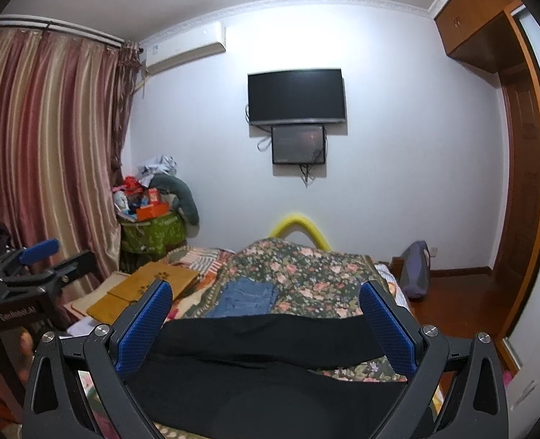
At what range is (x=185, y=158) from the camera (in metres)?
1.83

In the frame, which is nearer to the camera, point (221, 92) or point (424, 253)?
point (424, 253)

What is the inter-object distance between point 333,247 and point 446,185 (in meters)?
1.12

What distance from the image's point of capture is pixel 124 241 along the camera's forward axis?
1.63 metres

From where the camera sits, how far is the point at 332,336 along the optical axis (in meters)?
0.51

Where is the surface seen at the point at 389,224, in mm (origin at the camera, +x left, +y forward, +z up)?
(-950, 1611, -40)

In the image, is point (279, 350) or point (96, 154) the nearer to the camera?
point (279, 350)

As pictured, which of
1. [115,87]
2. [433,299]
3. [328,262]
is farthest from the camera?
[115,87]

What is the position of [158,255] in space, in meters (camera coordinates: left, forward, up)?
(0.883, 1.613, -0.286)

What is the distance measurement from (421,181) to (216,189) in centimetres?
169.0

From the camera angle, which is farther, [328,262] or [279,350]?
[328,262]

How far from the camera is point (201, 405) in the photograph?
0.28 meters

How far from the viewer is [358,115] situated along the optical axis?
1452 mm

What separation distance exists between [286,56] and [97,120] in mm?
1676

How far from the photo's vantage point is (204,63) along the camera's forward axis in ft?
5.14

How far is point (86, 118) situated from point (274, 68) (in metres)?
1.61

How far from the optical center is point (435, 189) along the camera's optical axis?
4.743ft

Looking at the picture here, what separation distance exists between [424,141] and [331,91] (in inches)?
32.27

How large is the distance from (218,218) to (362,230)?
1.20 meters

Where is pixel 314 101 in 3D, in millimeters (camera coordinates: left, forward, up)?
(-328, 1443, 852)

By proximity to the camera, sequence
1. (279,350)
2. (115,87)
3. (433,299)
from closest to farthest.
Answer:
1. (279,350)
2. (433,299)
3. (115,87)

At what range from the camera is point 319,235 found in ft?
5.71

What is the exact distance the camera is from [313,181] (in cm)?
166.0
